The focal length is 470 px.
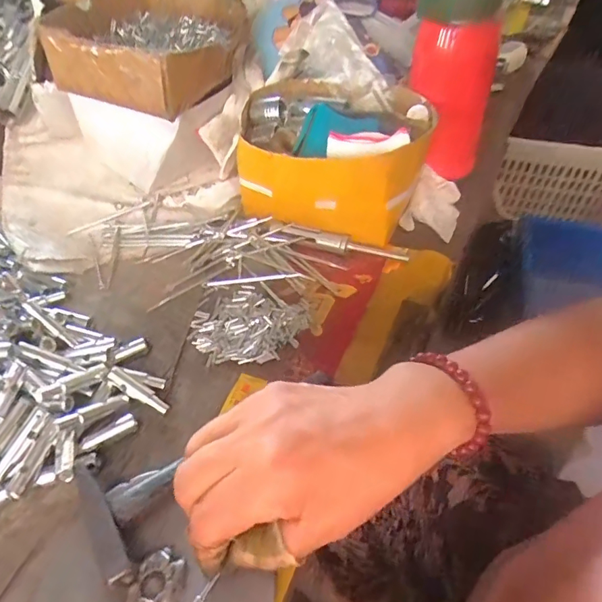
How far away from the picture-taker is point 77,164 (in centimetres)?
56.9

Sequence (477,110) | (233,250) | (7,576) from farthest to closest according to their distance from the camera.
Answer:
(477,110), (233,250), (7,576)

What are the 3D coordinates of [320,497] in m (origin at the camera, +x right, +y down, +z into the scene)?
(0.009, 0.092, 0.223)

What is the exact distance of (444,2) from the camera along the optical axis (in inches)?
15.36

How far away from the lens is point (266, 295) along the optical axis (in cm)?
41.4

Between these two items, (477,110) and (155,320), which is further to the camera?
(477,110)

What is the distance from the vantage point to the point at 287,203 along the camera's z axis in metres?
0.451

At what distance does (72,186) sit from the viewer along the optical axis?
21.12 inches

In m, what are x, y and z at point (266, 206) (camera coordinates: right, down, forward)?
(-0.033, -0.093, 0.464)

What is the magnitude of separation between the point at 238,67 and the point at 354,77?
121 mm

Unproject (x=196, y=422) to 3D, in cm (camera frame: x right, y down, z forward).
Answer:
(-7.5, 8.7, 33.9)

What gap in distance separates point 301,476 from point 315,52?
0.422 m

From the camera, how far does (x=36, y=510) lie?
300mm

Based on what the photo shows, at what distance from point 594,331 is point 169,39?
1.720 ft

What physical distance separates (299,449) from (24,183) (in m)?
0.482

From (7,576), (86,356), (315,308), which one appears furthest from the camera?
(315,308)

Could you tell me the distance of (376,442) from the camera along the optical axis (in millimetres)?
237

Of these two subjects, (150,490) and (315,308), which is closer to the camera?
(150,490)

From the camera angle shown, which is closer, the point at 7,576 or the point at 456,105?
the point at 7,576

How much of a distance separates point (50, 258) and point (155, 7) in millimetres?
338

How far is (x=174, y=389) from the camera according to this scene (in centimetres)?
35.8

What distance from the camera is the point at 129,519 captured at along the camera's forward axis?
10.77 inches

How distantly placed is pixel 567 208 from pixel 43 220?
122.0cm
